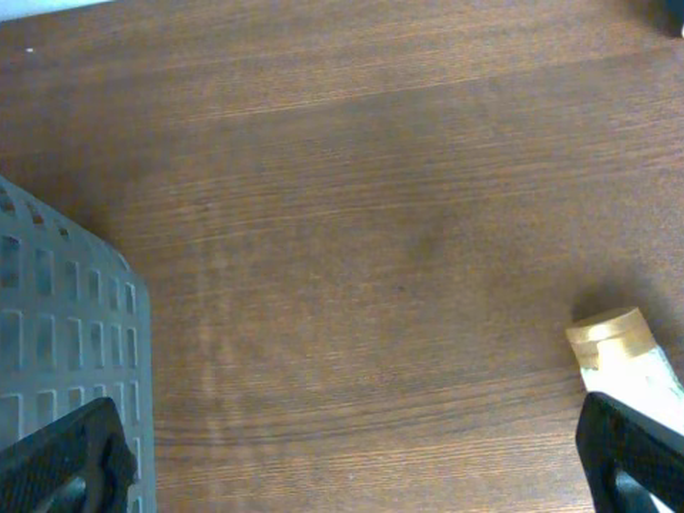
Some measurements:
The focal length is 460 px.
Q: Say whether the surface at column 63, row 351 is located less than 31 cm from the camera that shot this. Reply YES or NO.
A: YES.
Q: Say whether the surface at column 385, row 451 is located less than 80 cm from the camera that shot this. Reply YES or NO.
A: YES.
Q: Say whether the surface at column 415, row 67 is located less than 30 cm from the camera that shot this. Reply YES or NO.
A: NO.
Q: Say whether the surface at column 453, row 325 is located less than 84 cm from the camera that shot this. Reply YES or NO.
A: YES.
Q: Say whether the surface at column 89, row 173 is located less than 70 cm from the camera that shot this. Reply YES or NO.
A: YES.
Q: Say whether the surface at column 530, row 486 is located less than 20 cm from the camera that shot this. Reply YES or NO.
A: NO.
